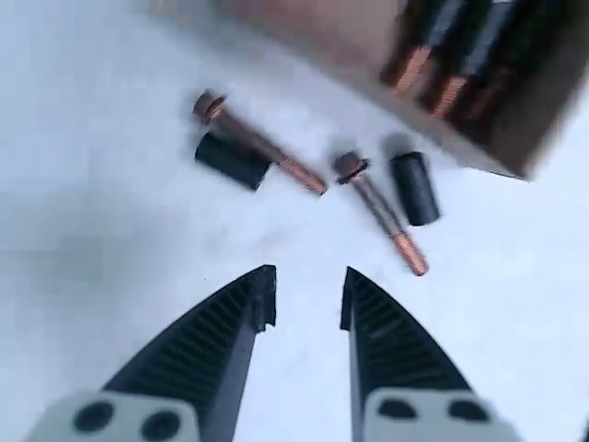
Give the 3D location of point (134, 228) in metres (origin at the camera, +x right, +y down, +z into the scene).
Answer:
(-0.088, 0.004, 0.216)

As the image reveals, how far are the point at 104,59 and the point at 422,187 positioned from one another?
0.17 m

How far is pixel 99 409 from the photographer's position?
0.247ft

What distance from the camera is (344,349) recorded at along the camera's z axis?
0.755ft

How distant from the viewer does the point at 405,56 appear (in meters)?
0.20

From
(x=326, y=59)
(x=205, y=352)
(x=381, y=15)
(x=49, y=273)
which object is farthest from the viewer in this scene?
(x=49, y=273)

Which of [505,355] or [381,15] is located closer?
[381,15]

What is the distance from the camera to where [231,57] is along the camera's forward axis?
0.662 feet

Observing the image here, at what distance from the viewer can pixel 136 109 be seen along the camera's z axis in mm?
206

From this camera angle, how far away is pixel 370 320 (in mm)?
108

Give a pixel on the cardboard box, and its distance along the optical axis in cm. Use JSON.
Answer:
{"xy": [312, 32], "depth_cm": 19.8}

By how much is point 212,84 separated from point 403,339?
157mm

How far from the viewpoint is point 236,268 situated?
0.22 metres

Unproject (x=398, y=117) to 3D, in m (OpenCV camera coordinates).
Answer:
(0.046, -0.049, 0.198)

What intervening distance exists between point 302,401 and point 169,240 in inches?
4.62

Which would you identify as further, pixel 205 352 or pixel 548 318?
pixel 548 318

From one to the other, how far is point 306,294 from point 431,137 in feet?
0.34

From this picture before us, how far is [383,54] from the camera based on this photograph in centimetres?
19.9
